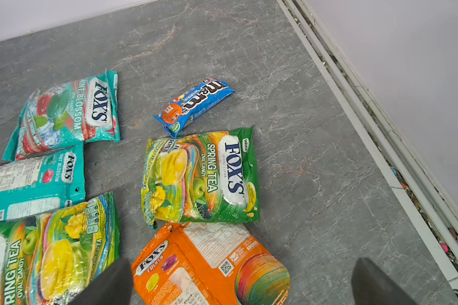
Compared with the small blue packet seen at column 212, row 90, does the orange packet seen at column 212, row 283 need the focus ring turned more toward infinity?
no
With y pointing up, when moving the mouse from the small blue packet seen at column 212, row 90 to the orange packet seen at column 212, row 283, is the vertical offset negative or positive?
negative
